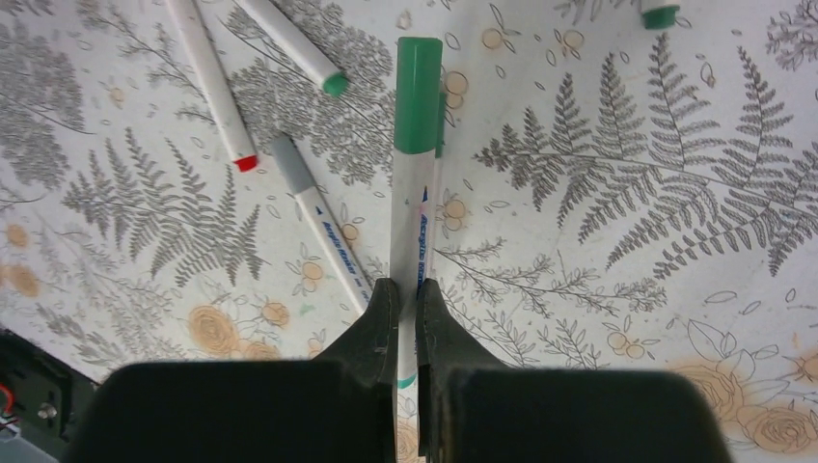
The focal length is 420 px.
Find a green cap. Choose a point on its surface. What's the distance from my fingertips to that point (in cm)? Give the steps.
Where the fingertips would meet: at (410, 287), depth ≈ 14.9 cm
Green cap: at (419, 50), depth ≈ 10.8 cm
Forward = object depth - fingertip depth = 10.8 - 14.9 = -4.1 cm
Right of the fingertips ≈ 0.2 cm
Down from the fingertips ≈ -6.6 cm
Distance = √(forward² + right² + down²) = √((-4.1)² + 0.2² + (-6.6)²) = 7.8 cm
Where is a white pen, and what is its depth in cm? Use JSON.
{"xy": [205, 55], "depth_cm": 21.5}
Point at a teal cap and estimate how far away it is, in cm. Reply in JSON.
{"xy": [333, 87], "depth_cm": 19.9}
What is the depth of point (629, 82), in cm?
17.4
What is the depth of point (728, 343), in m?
0.196
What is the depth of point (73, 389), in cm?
35.2
